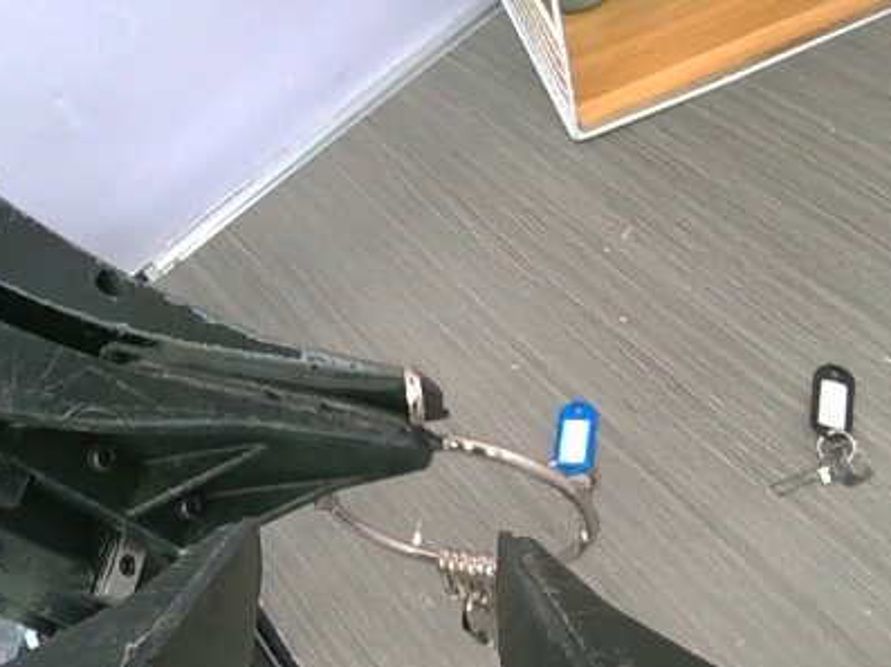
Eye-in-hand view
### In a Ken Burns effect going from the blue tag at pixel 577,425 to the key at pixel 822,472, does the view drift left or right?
right

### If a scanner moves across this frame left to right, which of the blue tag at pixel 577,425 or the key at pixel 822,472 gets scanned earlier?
the blue tag

